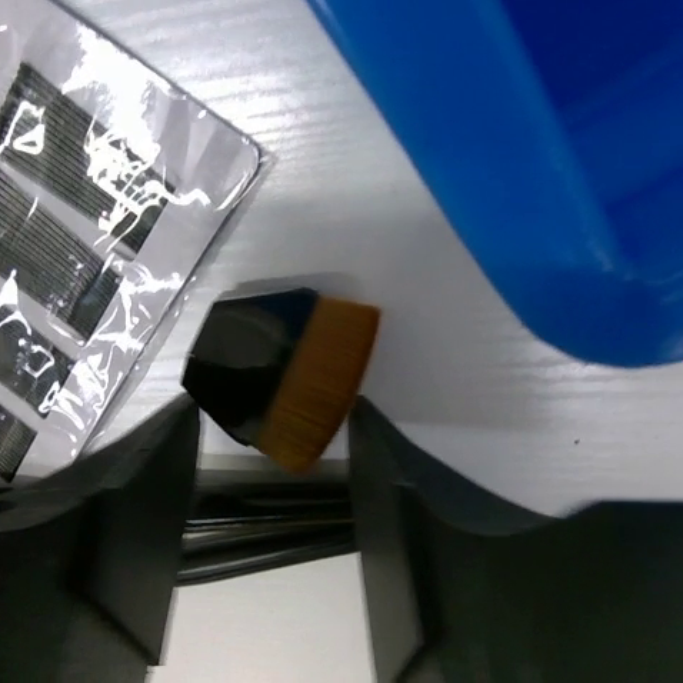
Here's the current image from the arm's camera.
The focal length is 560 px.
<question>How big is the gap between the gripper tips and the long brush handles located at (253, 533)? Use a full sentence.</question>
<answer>The long brush handles located at (253, 533) lies roughly 4.4 centimeters from the fingertips.</answer>
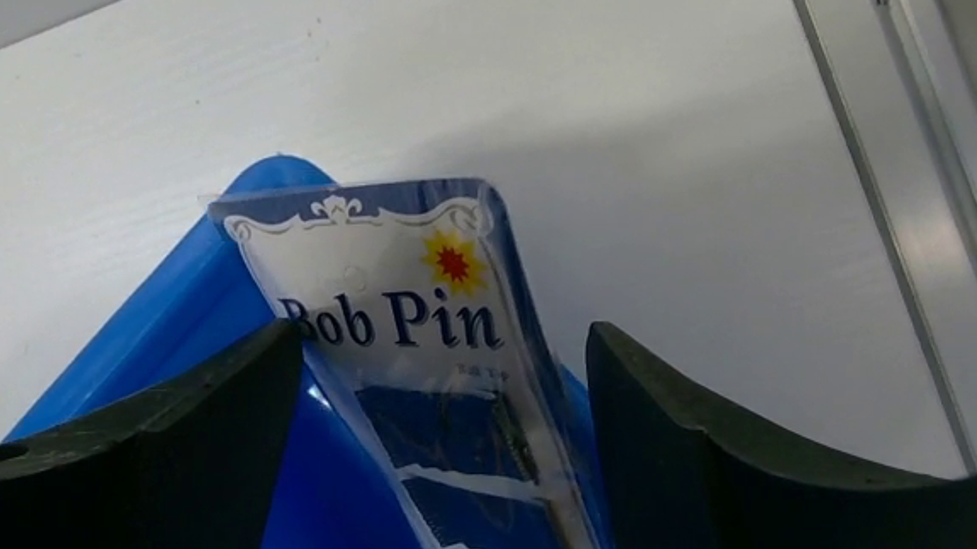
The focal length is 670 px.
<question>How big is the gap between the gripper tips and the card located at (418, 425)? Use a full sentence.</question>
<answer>The card located at (418, 425) lies roughly 2.1 centimeters from the fingertips.</answer>
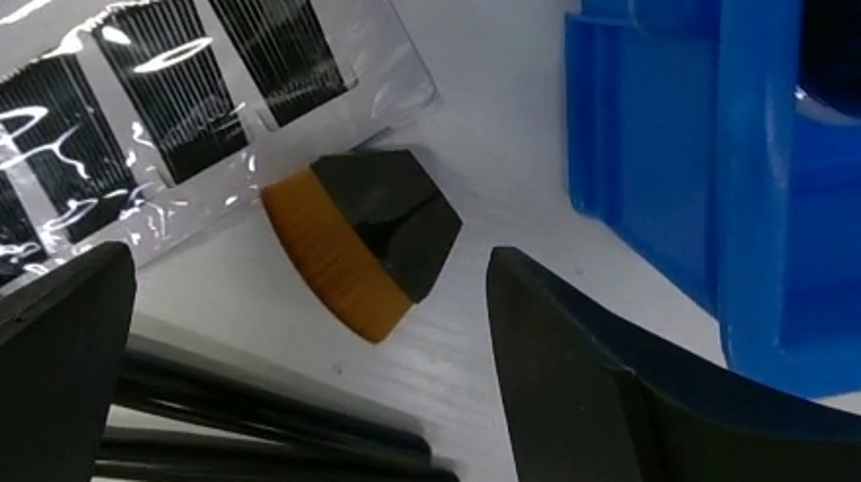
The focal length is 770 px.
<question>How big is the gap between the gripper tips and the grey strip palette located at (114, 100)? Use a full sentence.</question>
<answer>The grey strip palette located at (114, 100) lies roughly 7.0 centimeters from the fingertips.</answer>
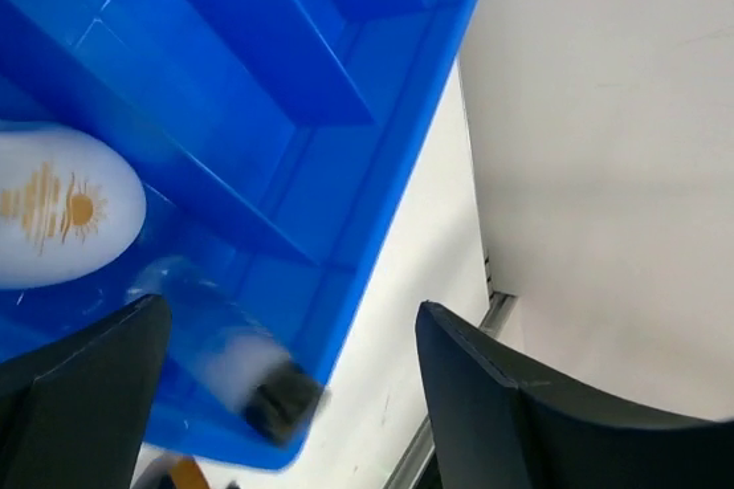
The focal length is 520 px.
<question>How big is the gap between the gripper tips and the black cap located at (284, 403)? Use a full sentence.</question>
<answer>The black cap located at (284, 403) lies roughly 5.9 centimeters from the fingertips.</answer>
